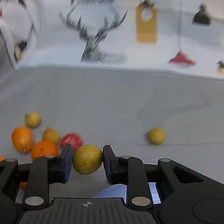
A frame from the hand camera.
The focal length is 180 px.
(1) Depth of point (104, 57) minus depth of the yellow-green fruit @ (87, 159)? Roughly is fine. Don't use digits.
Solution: three hundred thirty-eight millimetres
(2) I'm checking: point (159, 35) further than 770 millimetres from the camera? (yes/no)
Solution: no
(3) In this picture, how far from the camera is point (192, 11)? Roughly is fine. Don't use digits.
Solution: four hundred twenty-three millimetres
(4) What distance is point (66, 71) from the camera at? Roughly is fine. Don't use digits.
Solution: four hundred fifteen millimetres
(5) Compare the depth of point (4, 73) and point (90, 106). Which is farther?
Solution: point (4, 73)
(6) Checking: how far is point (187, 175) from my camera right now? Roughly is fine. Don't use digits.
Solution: eighty millimetres
